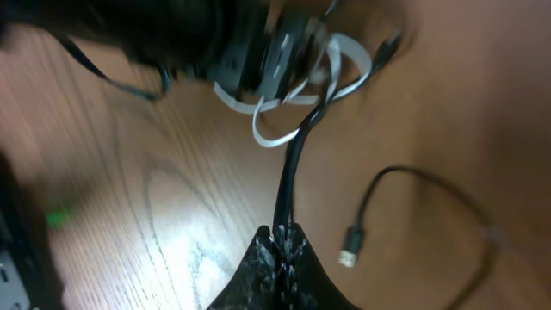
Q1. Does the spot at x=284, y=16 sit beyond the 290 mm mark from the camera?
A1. no

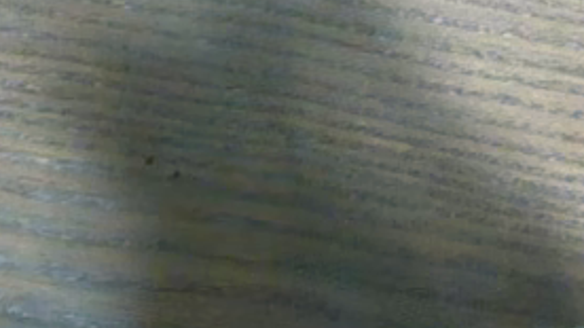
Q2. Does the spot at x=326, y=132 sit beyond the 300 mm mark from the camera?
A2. no

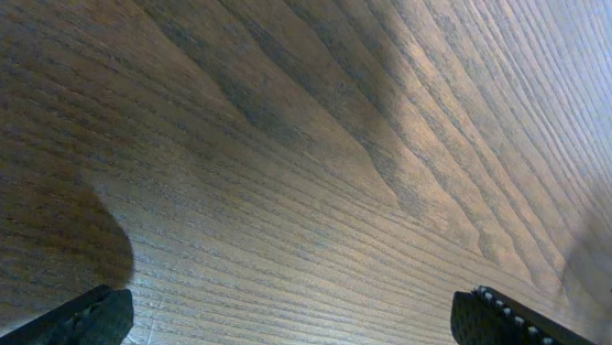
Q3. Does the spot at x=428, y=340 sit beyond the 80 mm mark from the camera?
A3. yes

